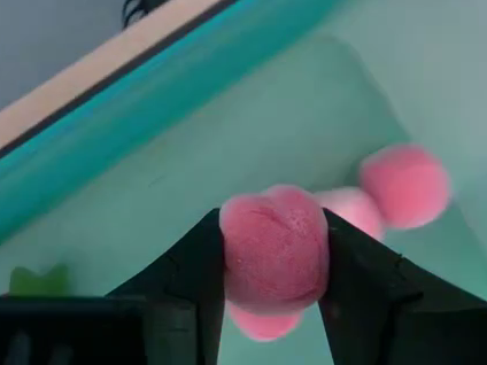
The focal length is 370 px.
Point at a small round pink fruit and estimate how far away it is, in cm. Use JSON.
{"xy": [403, 177], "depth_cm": 13.5}
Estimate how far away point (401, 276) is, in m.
0.066
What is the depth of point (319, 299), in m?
0.084
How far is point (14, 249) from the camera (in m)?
0.144
